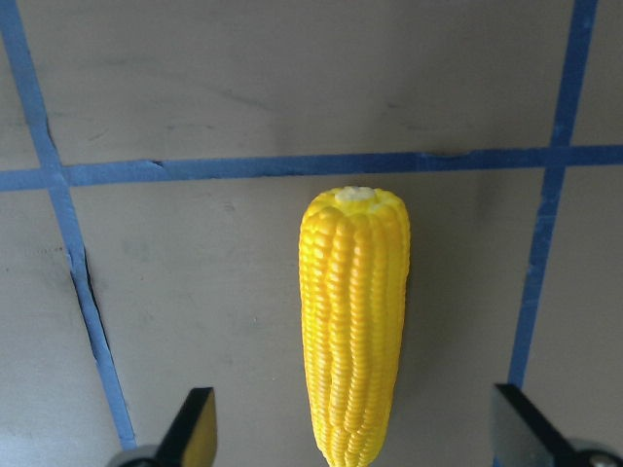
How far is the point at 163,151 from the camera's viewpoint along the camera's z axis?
8.23 inches

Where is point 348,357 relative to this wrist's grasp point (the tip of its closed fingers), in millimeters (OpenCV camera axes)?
(3, -3, 41)

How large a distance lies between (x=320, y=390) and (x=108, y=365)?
0.130 m

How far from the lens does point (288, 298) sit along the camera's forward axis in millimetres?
243

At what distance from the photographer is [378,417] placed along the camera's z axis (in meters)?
0.224

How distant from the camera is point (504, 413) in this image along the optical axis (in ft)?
0.440

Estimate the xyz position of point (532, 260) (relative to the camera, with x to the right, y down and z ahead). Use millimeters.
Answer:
(113, 14, 234)

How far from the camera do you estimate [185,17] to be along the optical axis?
0.187 meters

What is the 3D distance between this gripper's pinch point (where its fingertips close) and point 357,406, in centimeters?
5.9

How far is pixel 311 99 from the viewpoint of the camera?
0.657 ft

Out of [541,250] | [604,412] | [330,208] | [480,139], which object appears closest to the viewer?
[330,208]

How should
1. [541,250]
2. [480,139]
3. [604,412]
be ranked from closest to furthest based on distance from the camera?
[480,139] → [541,250] → [604,412]

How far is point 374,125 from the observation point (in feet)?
0.673

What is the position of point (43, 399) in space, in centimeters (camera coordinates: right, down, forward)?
(-16.5, 10.1, 27.1)

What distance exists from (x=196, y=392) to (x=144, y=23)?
0.149 meters

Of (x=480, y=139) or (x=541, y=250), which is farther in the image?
(x=541, y=250)

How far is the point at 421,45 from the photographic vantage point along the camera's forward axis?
19.1 cm

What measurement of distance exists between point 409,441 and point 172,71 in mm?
254

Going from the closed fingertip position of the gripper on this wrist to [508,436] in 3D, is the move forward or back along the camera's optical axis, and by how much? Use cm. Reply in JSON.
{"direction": "back", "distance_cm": 2.8}

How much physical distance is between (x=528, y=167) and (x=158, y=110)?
0.569 ft

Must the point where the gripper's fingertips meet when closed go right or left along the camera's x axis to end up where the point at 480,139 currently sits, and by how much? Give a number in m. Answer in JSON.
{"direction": "right", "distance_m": 0.064}

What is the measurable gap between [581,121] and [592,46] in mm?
32

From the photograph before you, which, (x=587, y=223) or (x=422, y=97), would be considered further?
(x=587, y=223)

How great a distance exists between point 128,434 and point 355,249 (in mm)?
208

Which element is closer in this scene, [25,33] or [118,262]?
[25,33]

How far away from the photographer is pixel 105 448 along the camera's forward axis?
28.8 centimetres

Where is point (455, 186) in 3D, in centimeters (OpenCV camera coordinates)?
(6.7, -2.2, 21.7)
